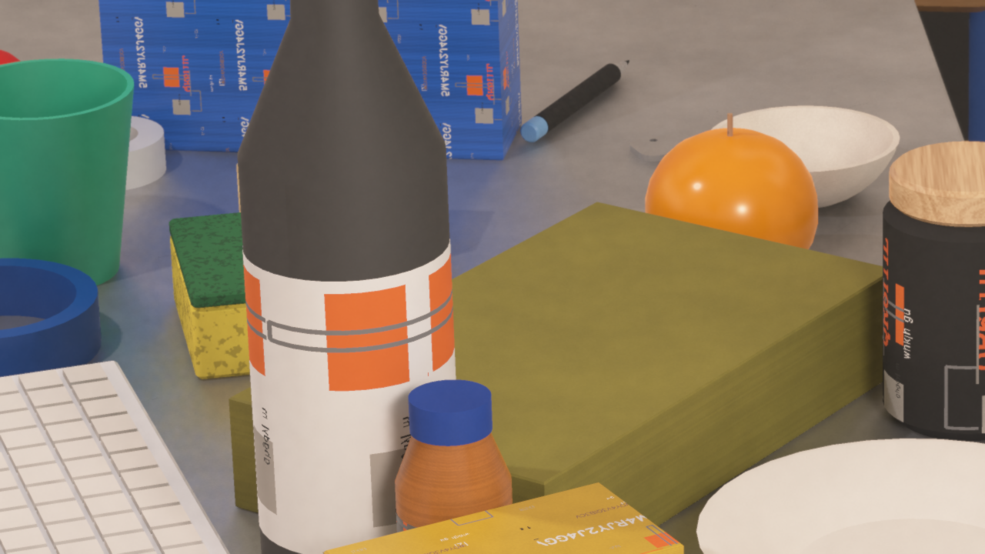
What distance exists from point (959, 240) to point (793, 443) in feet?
0.369

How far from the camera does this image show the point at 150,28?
208.8cm

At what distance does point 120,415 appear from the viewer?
176.9 centimetres

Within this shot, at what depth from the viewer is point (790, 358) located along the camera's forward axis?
5.734ft

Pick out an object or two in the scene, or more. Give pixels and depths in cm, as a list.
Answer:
- cup (64,162): 191.0 cm

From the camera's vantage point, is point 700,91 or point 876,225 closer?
point 876,225

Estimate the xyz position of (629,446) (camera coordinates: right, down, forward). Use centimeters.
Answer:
(5.3, 6.6, 166.1)

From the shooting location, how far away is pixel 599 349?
173.5 centimetres

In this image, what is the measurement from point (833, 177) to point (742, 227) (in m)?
0.119

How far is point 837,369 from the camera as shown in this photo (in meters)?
1.781

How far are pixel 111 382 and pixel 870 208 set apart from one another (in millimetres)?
397

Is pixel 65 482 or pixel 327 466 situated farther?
pixel 65 482

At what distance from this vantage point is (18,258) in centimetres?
193.5

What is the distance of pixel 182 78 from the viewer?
6.874ft

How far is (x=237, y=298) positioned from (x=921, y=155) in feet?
0.983

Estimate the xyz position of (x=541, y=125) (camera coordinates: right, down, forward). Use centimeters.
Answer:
(2.4, -7.4, 210.3)

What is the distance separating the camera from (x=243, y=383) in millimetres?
1838
